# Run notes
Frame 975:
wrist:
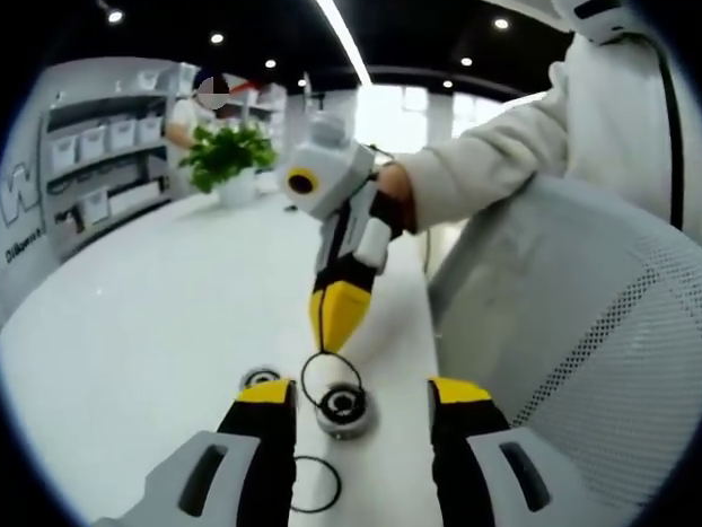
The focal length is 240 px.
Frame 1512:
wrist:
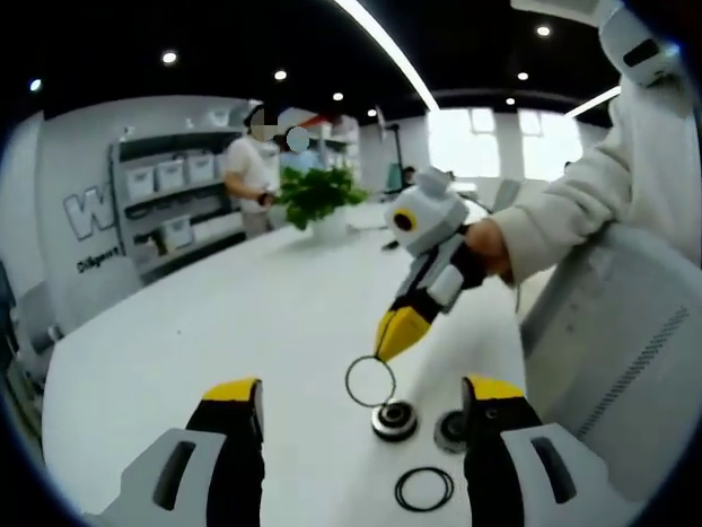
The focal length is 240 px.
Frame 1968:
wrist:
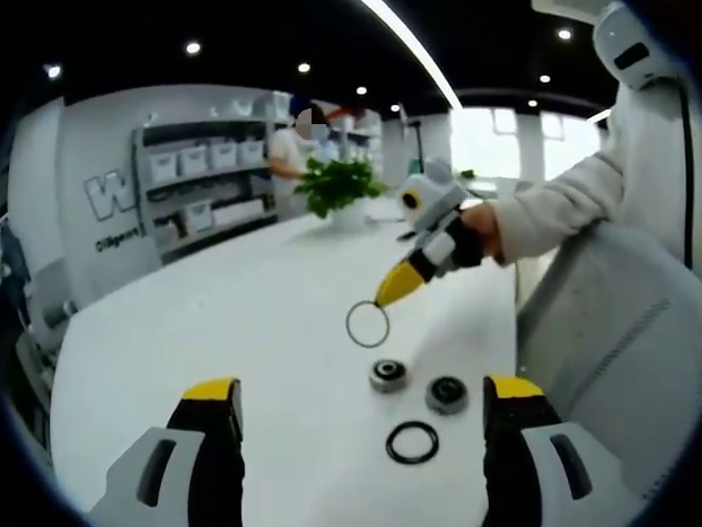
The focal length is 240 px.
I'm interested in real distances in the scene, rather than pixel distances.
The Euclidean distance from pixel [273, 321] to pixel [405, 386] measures 9.7 inches.
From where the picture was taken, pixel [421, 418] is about 7.4 inches away.
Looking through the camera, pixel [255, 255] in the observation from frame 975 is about 15.6 inches away.
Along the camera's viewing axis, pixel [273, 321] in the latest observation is 15.1 inches out.
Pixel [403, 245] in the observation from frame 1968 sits 27.3 inches from the camera.
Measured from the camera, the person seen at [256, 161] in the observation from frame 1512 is 53.5 inches away.
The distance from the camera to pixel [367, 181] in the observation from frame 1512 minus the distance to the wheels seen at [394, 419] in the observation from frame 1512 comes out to 195.5 inches.
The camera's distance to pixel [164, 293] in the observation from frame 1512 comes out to 25.1 inches.
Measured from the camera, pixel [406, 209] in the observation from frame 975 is 9.1 inches away.
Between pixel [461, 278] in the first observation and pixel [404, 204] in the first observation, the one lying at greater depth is pixel [461, 278] in the first observation.
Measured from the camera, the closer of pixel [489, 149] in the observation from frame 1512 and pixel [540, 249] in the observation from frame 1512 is pixel [540, 249] in the observation from frame 1512.
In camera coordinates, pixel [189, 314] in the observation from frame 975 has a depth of 9.7 inches.
